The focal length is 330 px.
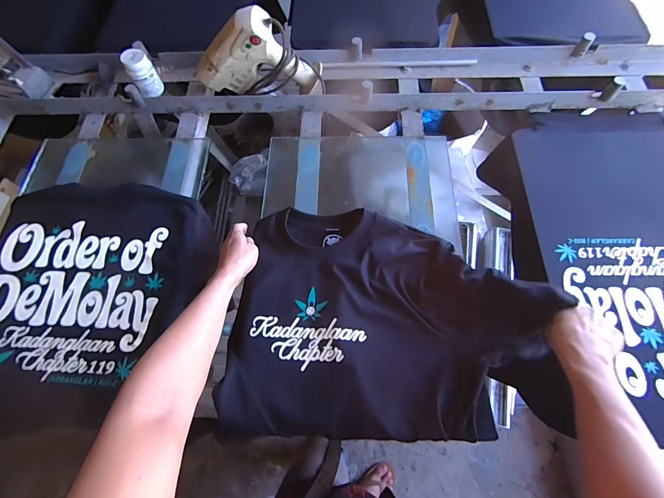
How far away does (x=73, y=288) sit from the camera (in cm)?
65.3

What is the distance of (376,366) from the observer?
1.818 ft

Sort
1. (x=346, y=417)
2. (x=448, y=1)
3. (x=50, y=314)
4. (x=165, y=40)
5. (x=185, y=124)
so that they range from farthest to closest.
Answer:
(x=448, y=1), (x=165, y=40), (x=185, y=124), (x=50, y=314), (x=346, y=417)

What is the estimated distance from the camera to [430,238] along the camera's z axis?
639 millimetres

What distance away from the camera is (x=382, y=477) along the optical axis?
1.28m

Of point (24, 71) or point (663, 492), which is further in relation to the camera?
point (24, 71)

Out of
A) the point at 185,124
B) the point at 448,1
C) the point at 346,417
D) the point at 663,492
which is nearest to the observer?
the point at 663,492

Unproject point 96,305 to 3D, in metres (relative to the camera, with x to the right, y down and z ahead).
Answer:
(-0.458, 0.110, 0.640)

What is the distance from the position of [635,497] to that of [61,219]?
1.02 metres

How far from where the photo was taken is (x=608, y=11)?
925 millimetres

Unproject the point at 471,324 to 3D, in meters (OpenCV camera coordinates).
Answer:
(0.233, 0.127, 0.554)

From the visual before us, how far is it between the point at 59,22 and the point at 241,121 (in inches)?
35.07

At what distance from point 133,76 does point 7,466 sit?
1593 mm

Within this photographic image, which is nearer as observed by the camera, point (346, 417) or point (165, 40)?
point (346, 417)

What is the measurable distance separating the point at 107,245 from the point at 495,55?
1020 millimetres

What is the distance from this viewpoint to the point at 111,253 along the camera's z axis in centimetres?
68.1

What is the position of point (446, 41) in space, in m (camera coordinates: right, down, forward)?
(0.683, -1.244, 1.977)

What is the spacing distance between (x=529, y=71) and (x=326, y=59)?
20.76 inches

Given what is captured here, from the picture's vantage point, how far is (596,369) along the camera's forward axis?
42.2cm

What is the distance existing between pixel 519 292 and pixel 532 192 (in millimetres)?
288

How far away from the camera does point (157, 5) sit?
3.558ft

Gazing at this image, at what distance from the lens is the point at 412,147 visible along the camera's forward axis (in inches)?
29.96

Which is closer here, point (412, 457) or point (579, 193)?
point (579, 193)
